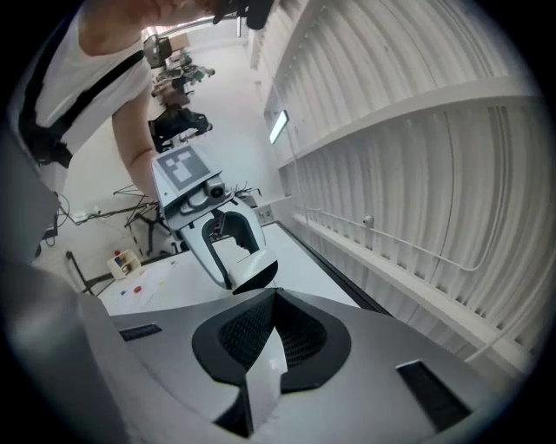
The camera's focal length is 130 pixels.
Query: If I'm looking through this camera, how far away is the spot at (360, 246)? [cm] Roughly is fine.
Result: 170 cm
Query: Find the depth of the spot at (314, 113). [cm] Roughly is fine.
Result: 171 cm
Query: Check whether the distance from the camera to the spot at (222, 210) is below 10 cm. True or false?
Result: false
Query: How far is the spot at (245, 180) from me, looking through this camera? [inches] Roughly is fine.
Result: 140 in
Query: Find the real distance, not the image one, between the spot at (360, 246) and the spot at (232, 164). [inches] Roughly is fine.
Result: 138 in
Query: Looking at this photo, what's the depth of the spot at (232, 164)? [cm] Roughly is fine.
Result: 334 cm
